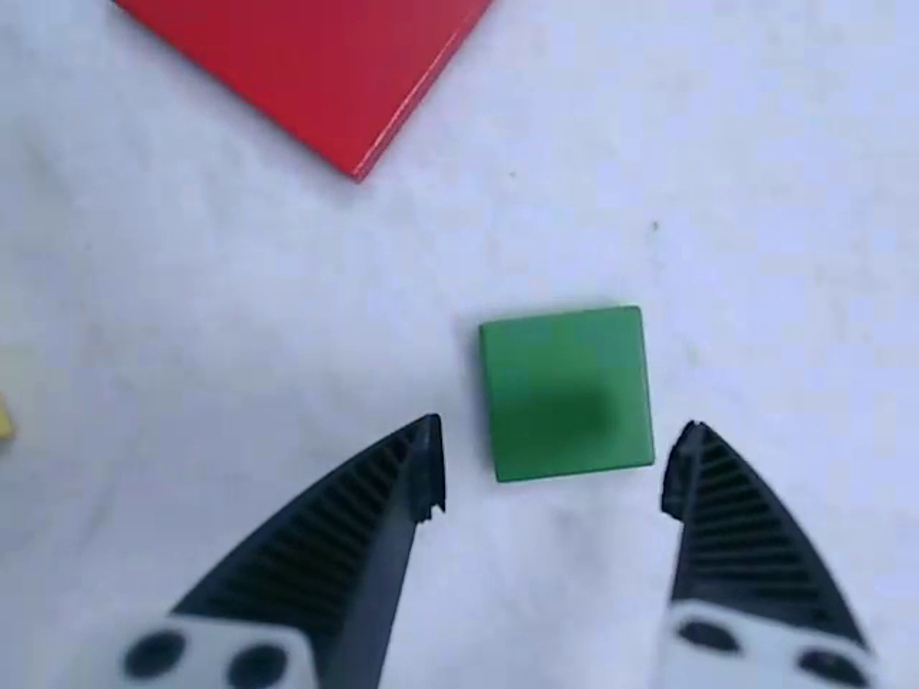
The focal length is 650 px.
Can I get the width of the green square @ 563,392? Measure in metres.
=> 0.035 metres
